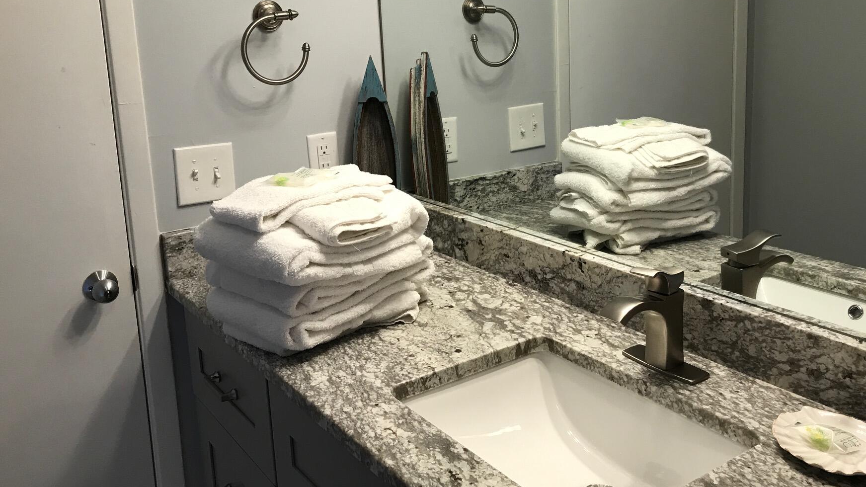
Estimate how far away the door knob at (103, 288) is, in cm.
164.7
